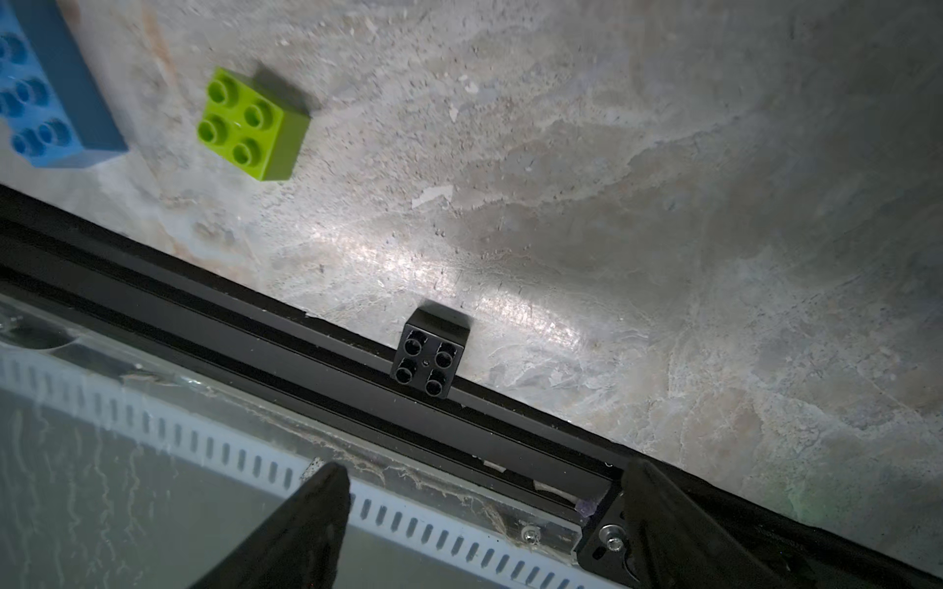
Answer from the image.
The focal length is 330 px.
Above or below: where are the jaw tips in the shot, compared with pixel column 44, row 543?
Above
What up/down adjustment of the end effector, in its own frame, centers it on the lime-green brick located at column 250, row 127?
Up 0.083 meters
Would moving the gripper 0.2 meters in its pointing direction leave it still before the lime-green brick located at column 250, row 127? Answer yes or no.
No
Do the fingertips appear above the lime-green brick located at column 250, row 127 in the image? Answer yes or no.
No
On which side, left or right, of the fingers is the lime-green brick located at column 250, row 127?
Left
